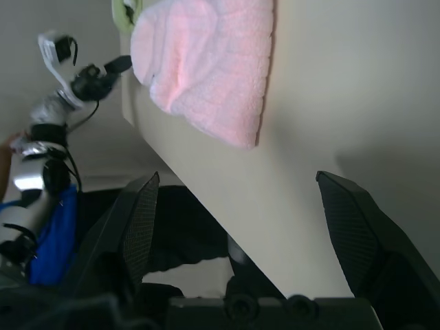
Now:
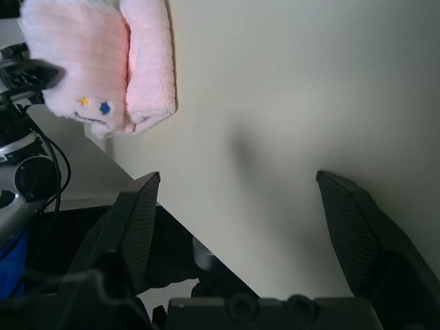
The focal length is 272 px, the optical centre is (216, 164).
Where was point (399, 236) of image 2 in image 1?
on the gripper
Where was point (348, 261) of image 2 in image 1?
on the gripper
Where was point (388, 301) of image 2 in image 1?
on the gripper
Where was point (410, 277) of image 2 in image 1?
on the gripper
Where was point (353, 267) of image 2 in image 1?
on the gripper
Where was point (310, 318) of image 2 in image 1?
on the gripper
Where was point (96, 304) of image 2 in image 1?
on the gripper
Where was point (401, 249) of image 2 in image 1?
on the gripper
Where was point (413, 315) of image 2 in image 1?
on the gripper
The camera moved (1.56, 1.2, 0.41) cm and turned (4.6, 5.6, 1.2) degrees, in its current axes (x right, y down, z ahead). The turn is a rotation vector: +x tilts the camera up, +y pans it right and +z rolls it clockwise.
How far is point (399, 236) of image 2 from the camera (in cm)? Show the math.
Same point in image 1: it moves with the camera, so can't triangulate
Estimated depth ≈ 7.9 cm
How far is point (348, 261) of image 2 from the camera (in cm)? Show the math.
Same point in image 1: it moves with the camera, so can't triangulate
Estimated depth ≈ 9.8 cm
